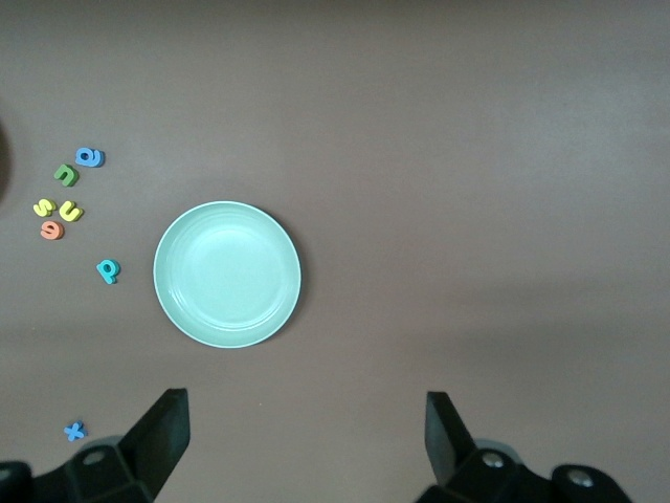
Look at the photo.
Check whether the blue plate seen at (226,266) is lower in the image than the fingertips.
no
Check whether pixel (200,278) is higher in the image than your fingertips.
yes
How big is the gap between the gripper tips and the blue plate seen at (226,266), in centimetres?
41.4
